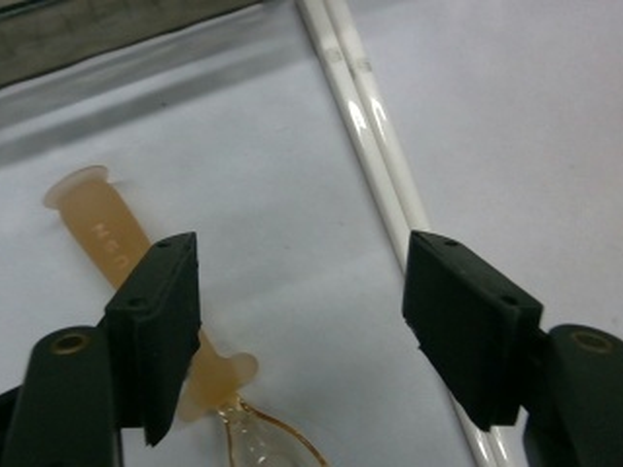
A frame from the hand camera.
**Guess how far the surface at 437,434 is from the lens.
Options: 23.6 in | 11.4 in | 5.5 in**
5.5 in

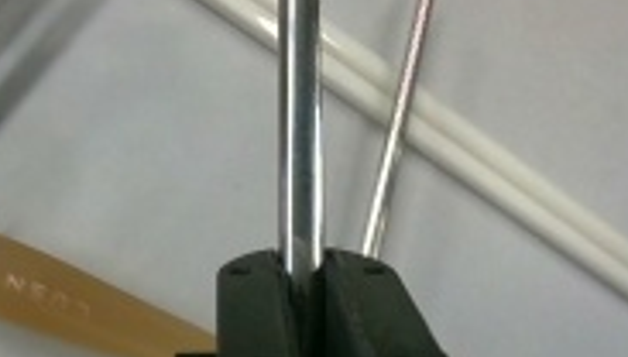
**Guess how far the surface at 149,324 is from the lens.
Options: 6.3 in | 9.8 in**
6.3 in

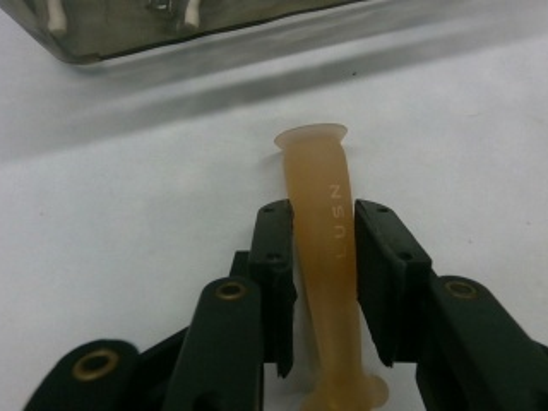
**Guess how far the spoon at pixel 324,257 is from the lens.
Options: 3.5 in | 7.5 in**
3.5 in

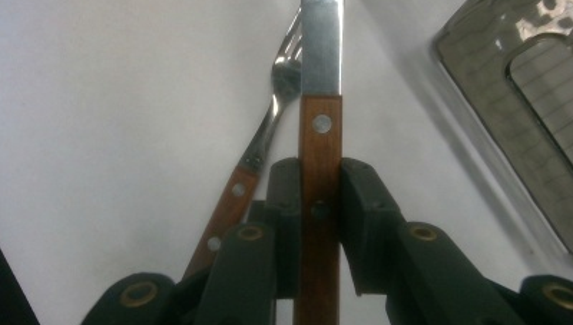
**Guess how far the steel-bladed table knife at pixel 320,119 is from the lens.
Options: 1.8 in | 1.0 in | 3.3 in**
3.3 in

